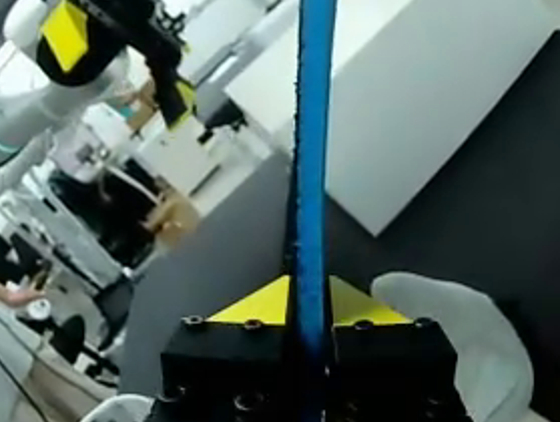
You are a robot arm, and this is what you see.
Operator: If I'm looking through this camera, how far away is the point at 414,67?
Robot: Maybe 33.4cm.
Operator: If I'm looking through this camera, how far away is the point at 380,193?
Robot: Maybe 37.1cm.
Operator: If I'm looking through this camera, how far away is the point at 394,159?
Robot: Maybe 36.1cm.
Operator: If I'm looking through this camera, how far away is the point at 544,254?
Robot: Maybe 24.0cm.
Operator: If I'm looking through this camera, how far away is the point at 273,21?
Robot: Maybe 159.8cm.
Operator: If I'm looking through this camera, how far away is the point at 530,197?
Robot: Maybe 27.7cm.
